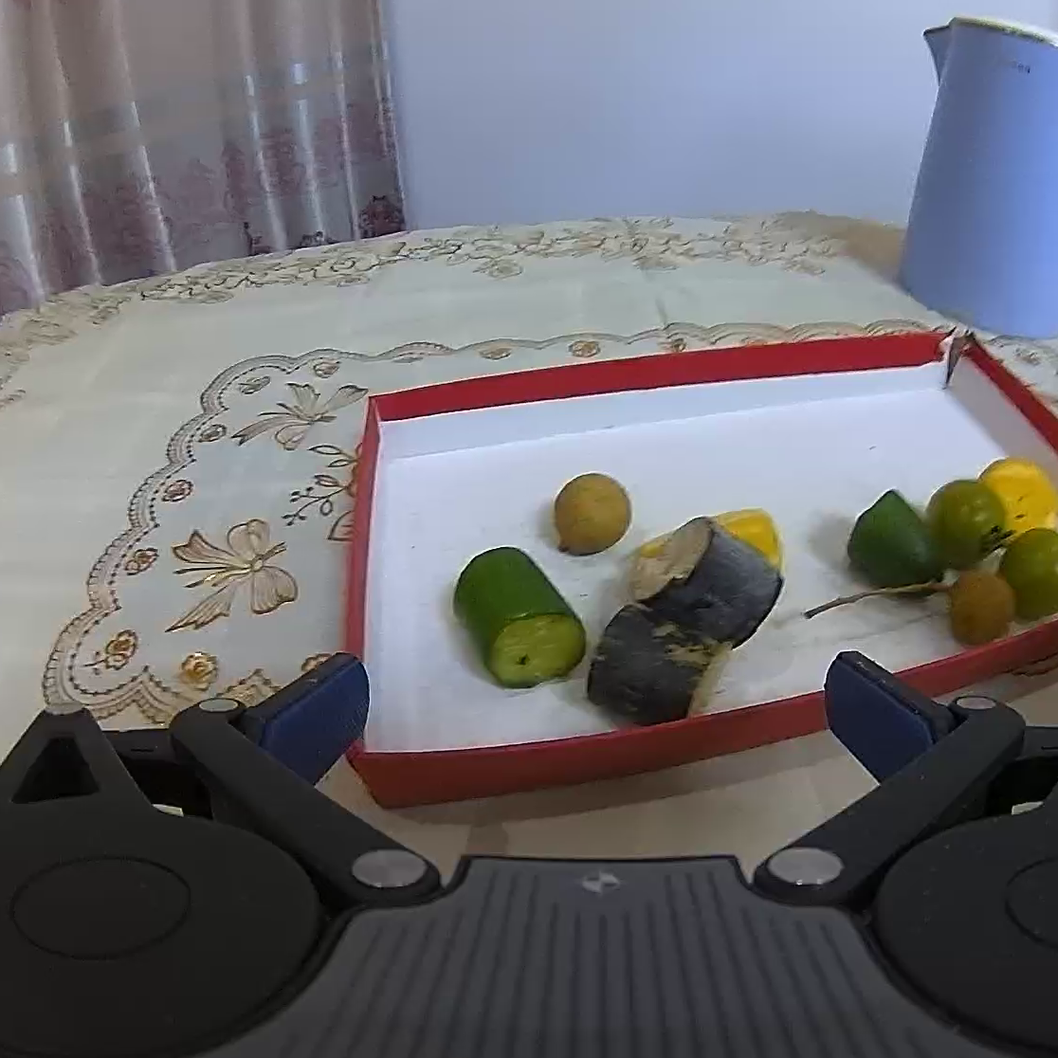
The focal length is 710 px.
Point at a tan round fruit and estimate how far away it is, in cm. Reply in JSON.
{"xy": [592, 512], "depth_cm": 26.3}
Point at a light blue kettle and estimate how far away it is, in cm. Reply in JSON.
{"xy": [1023, 180], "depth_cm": 39.5}
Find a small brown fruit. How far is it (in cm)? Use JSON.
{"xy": [980, 607], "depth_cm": 22.6}
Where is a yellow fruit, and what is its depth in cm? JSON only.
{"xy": [1020, 493], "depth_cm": 27.1}
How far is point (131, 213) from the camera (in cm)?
77.6
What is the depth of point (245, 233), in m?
1.011
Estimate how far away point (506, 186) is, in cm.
122.3
